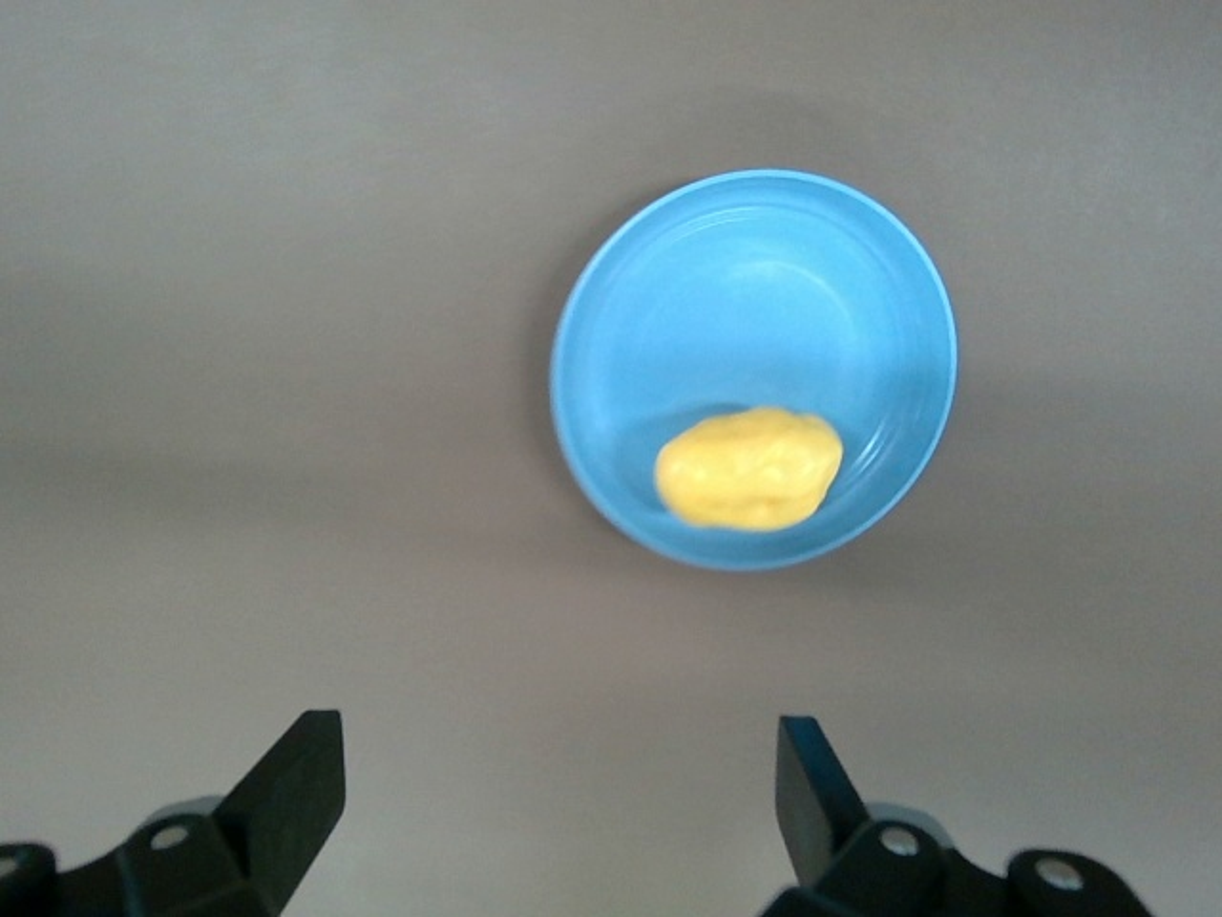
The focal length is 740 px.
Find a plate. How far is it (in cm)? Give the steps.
Position in the image: (757, 287)
Opposite edges: (552, 370), (955, 370)
Apparent size = 955 - 552 = 403 px
Physical size: about 19.9 cm
Depth = focal length * physical size / apparent size = 740 * 19.9 / 403 = 36.5 cm
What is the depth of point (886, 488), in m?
0.381
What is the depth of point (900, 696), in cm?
44.3
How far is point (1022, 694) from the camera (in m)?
0.444
